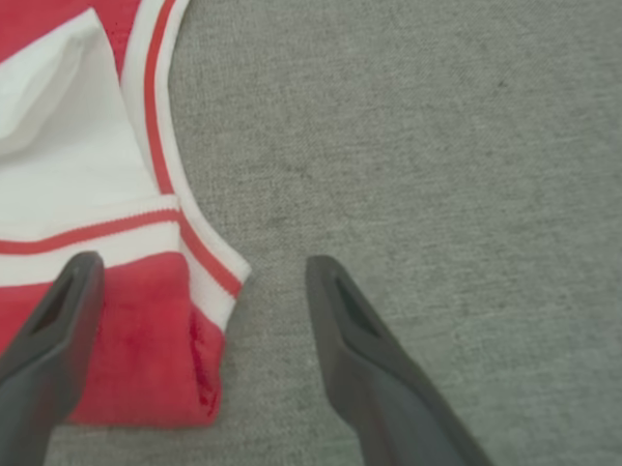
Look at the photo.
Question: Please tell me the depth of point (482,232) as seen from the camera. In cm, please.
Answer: 13.4 centimeters

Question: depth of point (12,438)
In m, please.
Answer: 0.061 meters

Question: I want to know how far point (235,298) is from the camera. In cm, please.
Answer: 11.8 centimeters

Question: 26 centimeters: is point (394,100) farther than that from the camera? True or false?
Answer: false

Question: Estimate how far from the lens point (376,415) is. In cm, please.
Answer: 7.9 centimeters

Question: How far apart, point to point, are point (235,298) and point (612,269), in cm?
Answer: 8.4 centimeters

